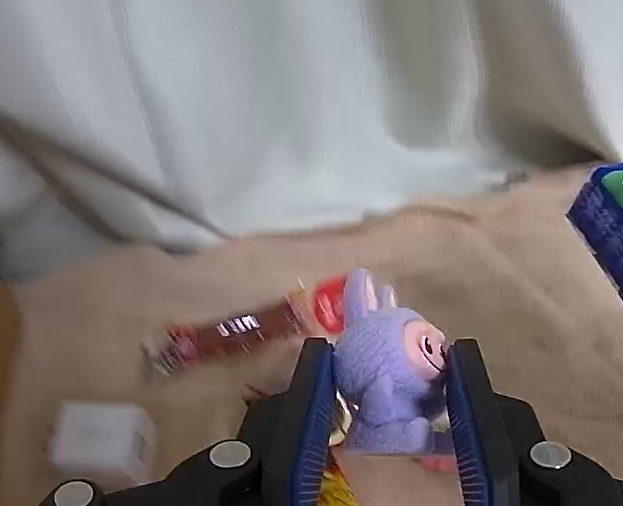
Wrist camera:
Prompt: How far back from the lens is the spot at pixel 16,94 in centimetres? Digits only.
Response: 26.3

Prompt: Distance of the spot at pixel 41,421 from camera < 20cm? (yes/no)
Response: no

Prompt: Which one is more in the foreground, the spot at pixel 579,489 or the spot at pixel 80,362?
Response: spot at pixel 579,489

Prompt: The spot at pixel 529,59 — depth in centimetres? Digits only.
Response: 30.5

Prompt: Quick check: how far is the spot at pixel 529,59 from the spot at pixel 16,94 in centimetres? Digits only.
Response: 31.6

